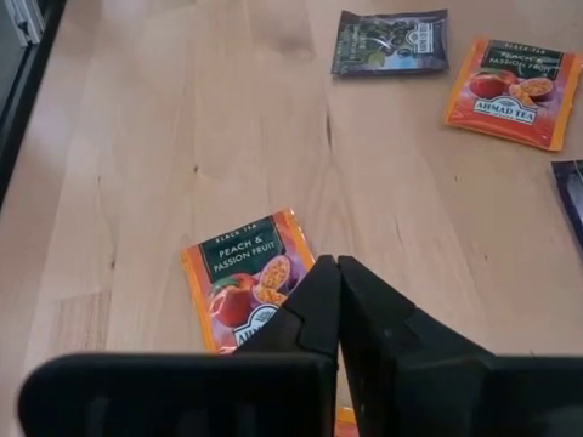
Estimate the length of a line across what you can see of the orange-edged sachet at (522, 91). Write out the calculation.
Real size ≈ 6.4 cm
Edges: (460, 75), (571, 104)
Size in the image = sqrt((571 - 460)^2 + (104 - 75)^2) = 115 px
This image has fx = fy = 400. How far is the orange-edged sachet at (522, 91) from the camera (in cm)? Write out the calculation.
Depth = focal length * real size / size in the image = 400 * 6.4 / 115 = 22.3 cm
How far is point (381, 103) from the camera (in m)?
0.253
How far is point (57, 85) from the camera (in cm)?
32.8
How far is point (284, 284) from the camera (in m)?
0.198
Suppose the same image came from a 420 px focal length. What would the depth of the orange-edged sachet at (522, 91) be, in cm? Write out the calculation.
Depth = focal length * real size / size in the image = 420 * 6.4 / 115 = 23.4 cm
